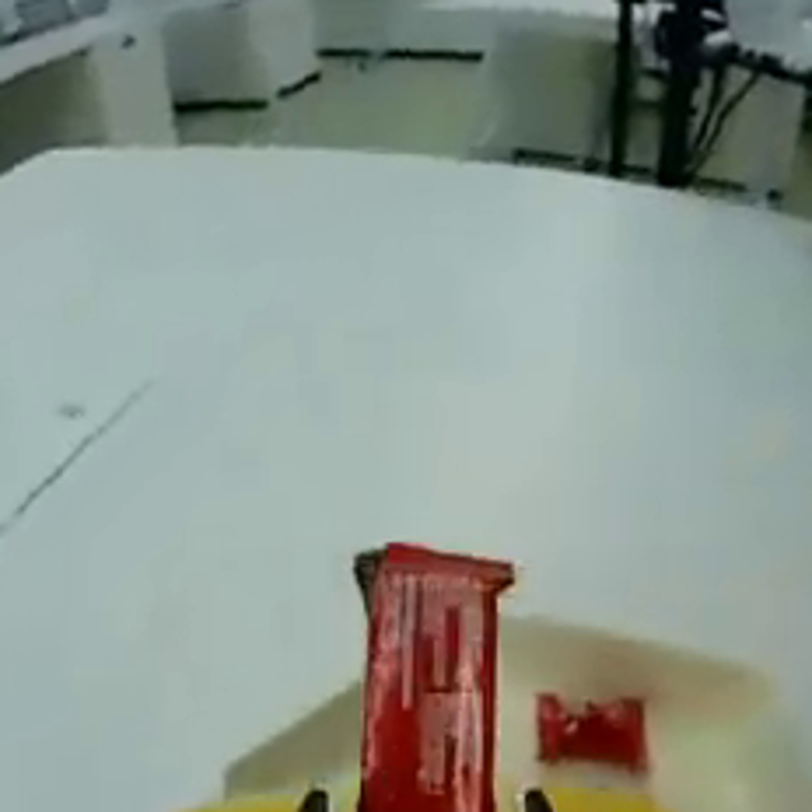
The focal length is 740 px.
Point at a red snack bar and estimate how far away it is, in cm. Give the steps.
Pixel: (435, 754)
Opposite edges: (365, 757), (491, 759)
Size in the image = sqrt((491 - 365)^2 + (759 - 757)^2) = 126 px
True size: about 2.4 cm
Distance = focal length * true size / size in the image = 740 * 2.4 / 126 = 14.1 cm
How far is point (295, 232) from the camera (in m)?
0.62
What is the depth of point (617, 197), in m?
0.64
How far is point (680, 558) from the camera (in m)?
0.33
